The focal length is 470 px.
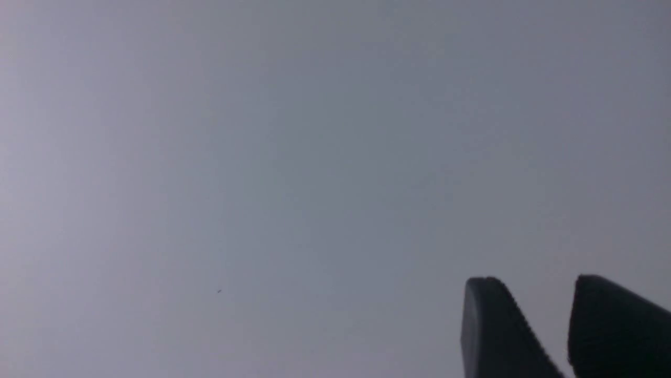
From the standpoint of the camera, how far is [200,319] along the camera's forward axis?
22.13 inches

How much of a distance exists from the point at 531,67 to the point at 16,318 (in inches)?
26.55

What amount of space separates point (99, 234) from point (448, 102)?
436 mm

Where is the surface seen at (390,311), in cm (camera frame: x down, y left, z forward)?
(12.9, -5.1, 54.1)

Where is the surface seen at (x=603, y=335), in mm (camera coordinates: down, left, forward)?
(28, -52, 97)

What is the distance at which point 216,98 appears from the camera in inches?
21.70

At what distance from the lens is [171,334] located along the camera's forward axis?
566 millimetres

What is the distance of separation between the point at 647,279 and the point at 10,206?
73.7 cm

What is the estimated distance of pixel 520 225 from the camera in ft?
1.717

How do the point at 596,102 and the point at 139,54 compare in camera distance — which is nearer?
the point at 596,102

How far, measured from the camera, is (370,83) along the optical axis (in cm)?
53.5

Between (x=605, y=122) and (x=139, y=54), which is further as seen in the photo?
(x=139, y=54)

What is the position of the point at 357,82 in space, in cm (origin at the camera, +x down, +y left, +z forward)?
(-13.0, -1.4, 53.6)

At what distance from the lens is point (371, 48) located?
534 mm

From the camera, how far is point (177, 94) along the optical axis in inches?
21.87

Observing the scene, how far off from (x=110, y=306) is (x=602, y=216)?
1.876 feet

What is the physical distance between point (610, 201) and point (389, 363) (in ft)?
0.986

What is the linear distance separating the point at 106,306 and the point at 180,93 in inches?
10.59

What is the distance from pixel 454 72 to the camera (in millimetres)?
527

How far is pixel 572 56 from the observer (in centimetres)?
51.6
